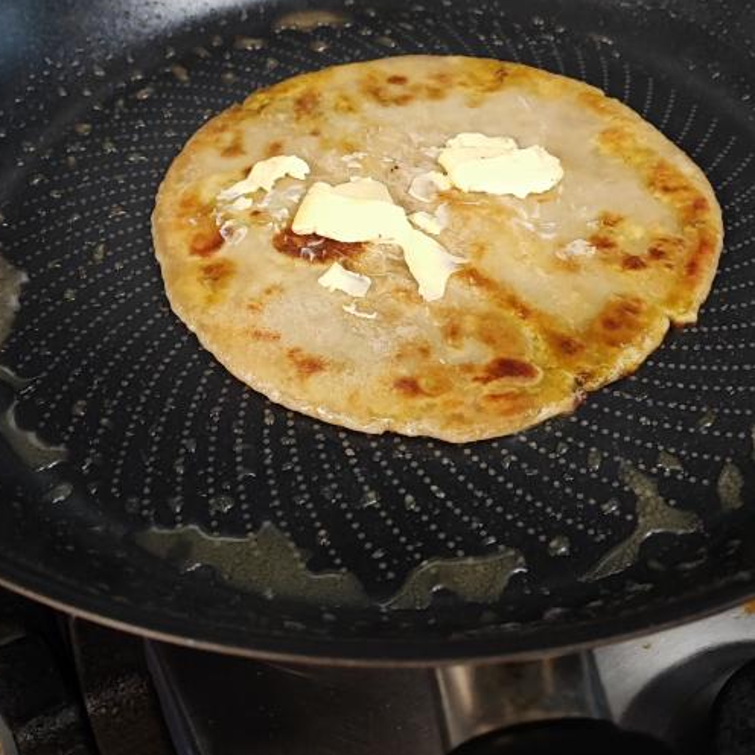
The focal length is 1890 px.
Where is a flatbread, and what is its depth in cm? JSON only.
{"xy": [515, 251], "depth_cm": 51.7}
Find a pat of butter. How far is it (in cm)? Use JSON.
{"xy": [375, 226], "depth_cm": 51.4}
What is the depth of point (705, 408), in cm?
47.8
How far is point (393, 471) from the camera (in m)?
0.47
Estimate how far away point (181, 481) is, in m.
0.46
